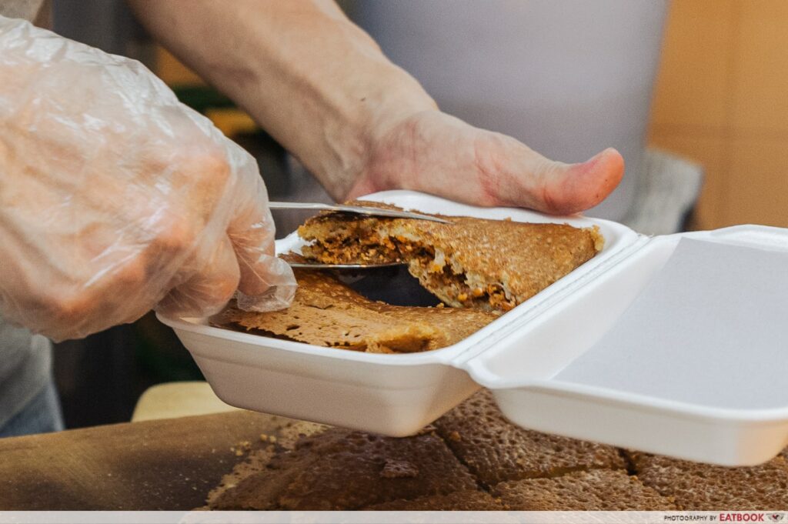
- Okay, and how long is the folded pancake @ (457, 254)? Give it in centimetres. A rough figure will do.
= 12
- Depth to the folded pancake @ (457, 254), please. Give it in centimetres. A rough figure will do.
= 59
